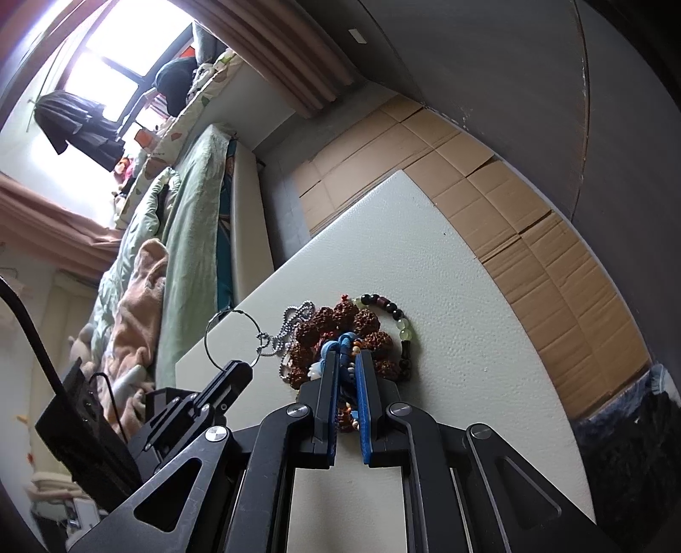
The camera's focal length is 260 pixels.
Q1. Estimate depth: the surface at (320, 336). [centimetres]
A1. 18.7 cm

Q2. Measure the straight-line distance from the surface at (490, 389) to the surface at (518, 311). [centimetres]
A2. 46.1 cm

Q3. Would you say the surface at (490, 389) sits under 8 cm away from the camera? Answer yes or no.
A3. No

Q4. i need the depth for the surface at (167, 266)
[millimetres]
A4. 537 mm

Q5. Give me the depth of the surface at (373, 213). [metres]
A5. 0.216 m

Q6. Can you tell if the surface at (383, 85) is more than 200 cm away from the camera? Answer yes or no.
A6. No

